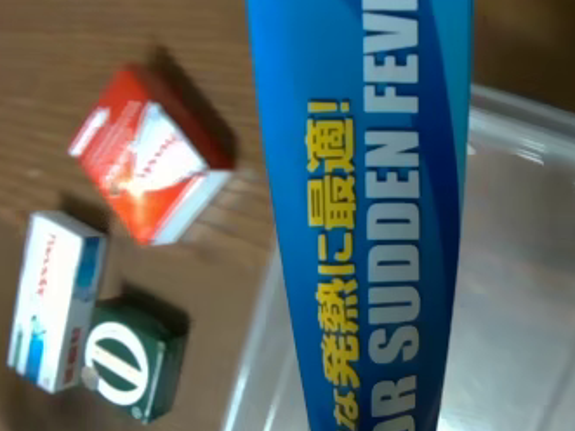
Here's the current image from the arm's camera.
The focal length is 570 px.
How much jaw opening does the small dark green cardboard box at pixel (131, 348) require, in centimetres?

6.6 centimetres wide.

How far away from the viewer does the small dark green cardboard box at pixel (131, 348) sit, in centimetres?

Maybe 36.2 centimetres.

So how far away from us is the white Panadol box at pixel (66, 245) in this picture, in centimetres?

It's roughly 37.2 centimetres from the lens.

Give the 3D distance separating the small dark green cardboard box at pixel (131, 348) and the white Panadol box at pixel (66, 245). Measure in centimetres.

Best guess: 8.2 centimetres.

